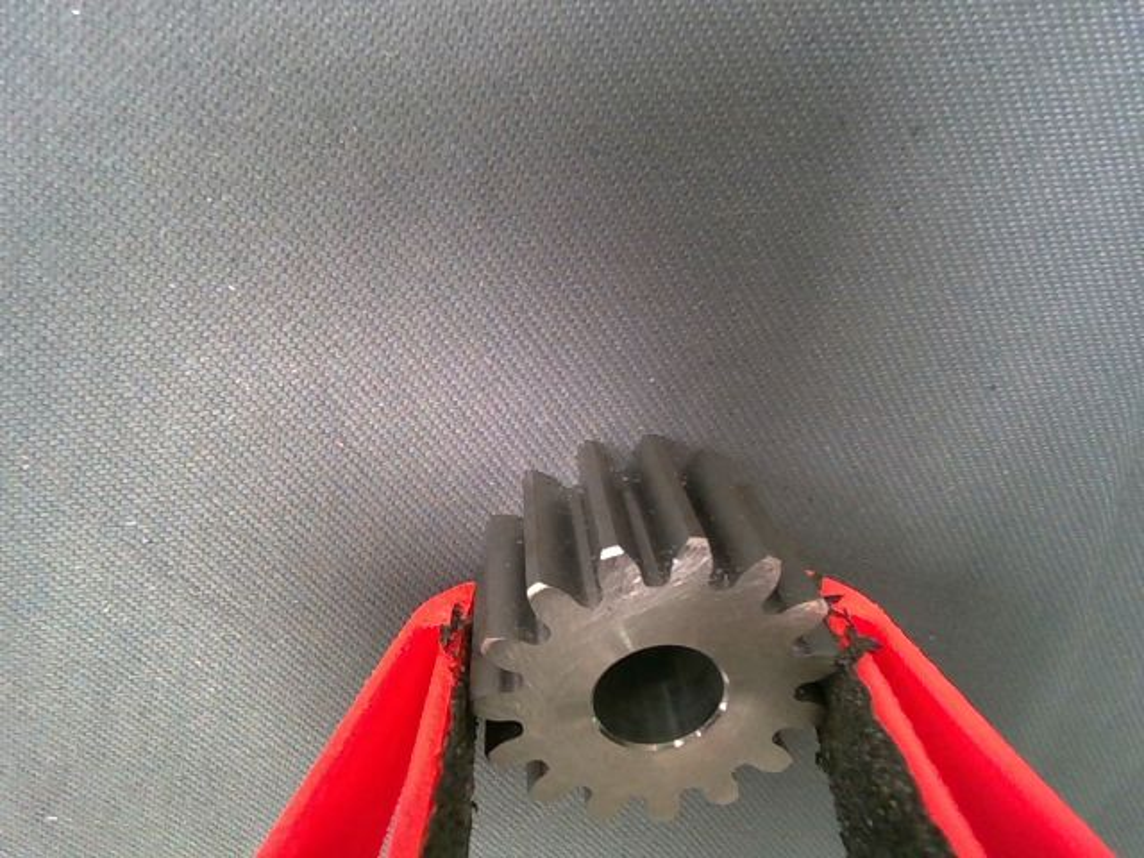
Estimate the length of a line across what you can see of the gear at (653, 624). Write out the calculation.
Physical size ≈ 4.7 cm
Opposite edges: (653, 437), (653, 815)
Size in the image = 815 - 437 = 378 px
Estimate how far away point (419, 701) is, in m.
0.075
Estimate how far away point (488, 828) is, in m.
0.121
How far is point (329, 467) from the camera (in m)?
0.091
